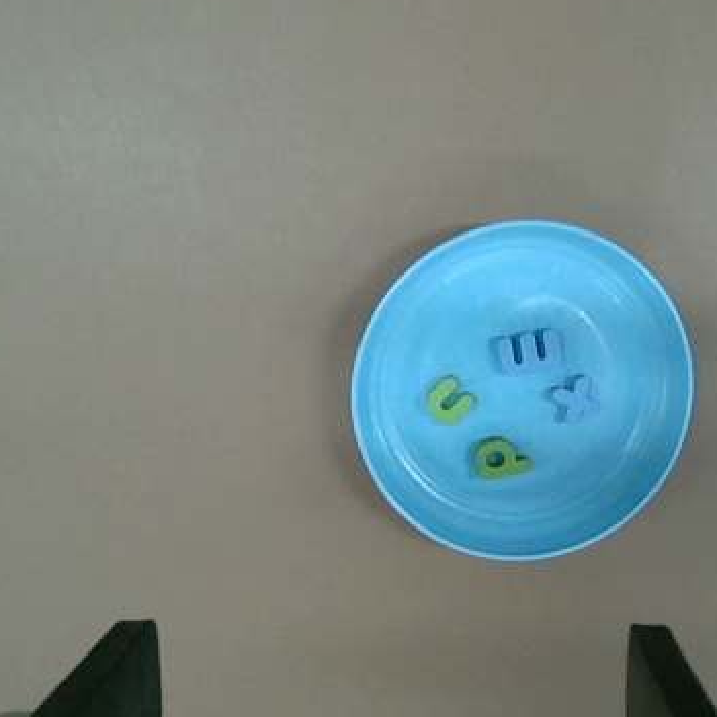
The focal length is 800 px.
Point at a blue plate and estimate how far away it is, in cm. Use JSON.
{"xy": [525, 382], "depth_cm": 48.0}
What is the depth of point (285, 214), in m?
0.454
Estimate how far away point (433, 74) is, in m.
0.450
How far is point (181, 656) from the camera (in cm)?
49.2
